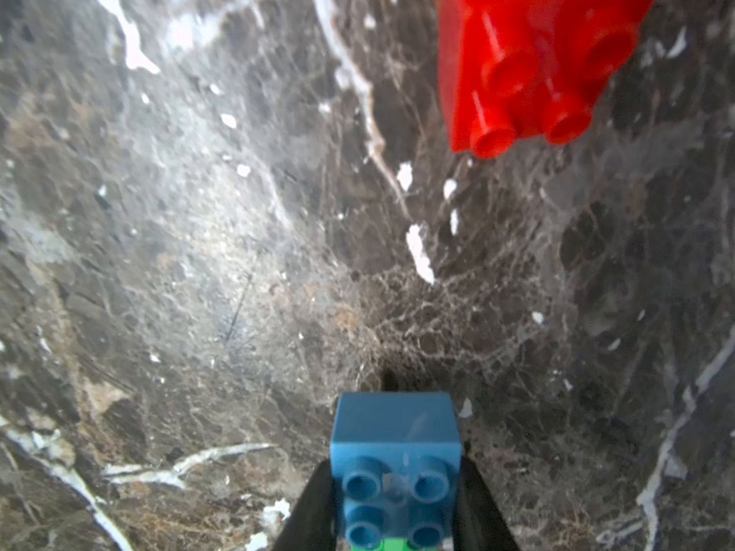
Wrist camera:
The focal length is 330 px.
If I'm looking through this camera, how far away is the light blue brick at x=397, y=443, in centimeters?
8 cm
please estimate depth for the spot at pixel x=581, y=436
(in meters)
0.12 m
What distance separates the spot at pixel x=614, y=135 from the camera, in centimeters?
9 cm
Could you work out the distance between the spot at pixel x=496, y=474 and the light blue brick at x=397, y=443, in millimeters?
78 mm
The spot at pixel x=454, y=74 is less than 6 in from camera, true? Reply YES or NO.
YES
